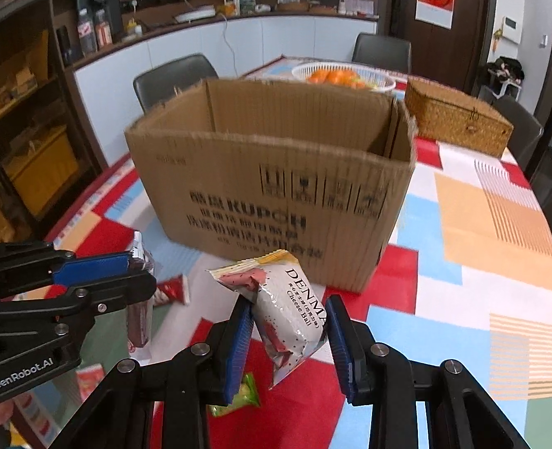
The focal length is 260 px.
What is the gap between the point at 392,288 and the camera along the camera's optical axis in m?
0.236

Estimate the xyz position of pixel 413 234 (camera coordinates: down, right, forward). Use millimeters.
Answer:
(12, 168, 282)

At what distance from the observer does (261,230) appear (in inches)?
8.23

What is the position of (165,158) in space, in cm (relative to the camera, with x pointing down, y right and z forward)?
(-5.3, -8.9, 18.7)

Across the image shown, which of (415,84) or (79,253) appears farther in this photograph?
(415,84)

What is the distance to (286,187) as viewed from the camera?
0.542ft

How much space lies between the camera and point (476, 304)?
0.681 feet

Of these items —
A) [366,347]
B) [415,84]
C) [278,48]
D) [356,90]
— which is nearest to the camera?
[366,347]

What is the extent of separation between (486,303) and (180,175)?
342mm

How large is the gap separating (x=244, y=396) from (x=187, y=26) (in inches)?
59.29

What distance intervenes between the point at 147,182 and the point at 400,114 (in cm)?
24.1

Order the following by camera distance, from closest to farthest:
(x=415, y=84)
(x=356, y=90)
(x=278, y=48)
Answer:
(x=356, y=90)
(x=415, y=84)
(x=278, y=48)

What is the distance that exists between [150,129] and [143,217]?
157mm

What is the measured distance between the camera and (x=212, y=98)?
289 mm

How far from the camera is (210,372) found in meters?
0.067

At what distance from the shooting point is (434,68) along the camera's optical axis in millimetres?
1639

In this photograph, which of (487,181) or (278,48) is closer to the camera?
(487,181)

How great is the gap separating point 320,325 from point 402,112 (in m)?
0.191

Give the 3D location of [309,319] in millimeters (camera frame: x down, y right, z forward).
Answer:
(37, 13, 94)

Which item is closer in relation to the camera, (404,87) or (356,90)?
(356,90)

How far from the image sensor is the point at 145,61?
2.836 ft

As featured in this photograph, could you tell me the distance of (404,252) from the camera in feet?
0.870

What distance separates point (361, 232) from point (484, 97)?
7.608 feet
